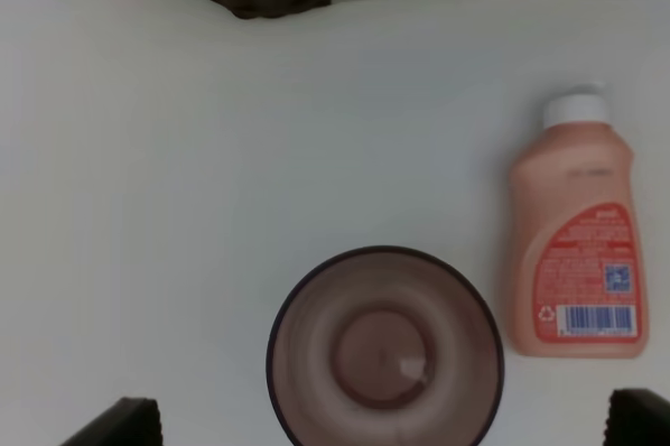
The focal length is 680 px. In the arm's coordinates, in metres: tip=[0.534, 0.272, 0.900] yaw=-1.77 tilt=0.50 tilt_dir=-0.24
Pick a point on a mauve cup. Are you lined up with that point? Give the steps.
Mauve cup: pixel (384, 355)
Where the gripper would land: (362, 357)
Offset right in the image ≈ 0.010 m
Offset up in the image ≈ 0.001 m
Image right, in the arm's axes = (cos(yaw), sin(yaw)) = (cos(-1.77), sin(-1.77)) = (-0.198, -0.980)
Image up, in the arm's axes = (-sin(yaw), cos(yaw)) = (0.980, -0.198)
Move = offset right × image right + offset up × image up = 0.010 × (-0.198, -0.980) + 0.001 × (0.980, -0.198) = (-0.001, -0.010) m
New position = tip + move = (0.534, 0.272) + (-0.001, -0.010) = (0.533, 0.262) m
Distance to move = √((-0.001)² + (-0.010)²) = 0.010 m
Lined up (within 0.02 m)? 0.010 < 0.02, so yes
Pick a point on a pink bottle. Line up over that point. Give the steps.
Pink bottle: pixel (578, 302)
Where the gripper would land: (362, 357)
Offset right in the image ≈ 0.083 m
Offset up in the image ≈ 0.023 m
Image right, in the arm's axes = (cos(yaw), sin(yaw)) = (cos(-1.77), sin(-1.77)) = (-0.198, -0.980)
Image up, in the arm's axes = (-sin(yaw), cos(yaw)) = (0.980, -0.198)
Move = offset right × image right + offset up × image up = 0.083 × (-0.198, -0.980) + 0.023 × (0.980, -0.198) = (0.006, -0.086) m
New position = tip + move = (0.534, 0.272) + (0.006, -0.086) = (0.540, 0.186) m
Distance to move = √(0.006² + (-0.086)²) = 0.086 m
Lined up already (within 0.02 m)? 0.086 ≥ 0.02, so no
